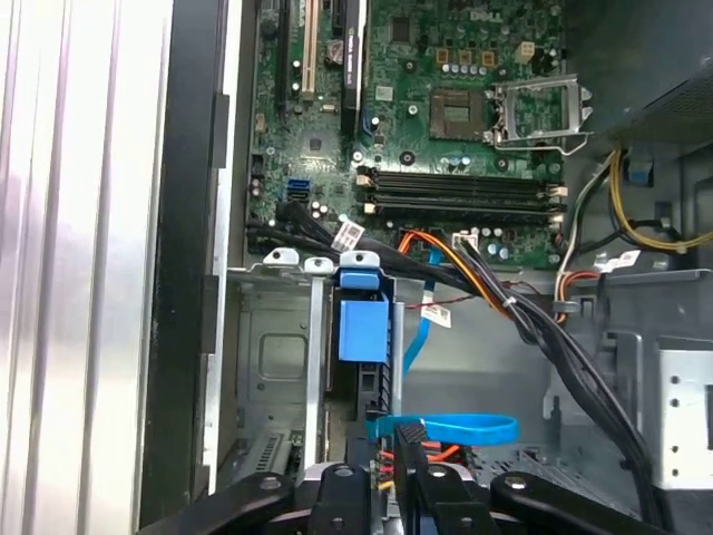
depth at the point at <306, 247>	28.0 cm
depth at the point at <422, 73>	34.8 cm
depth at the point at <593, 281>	29.5 cm
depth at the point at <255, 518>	9.5 cm
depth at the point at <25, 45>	35.2 cm
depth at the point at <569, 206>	35.3 cm
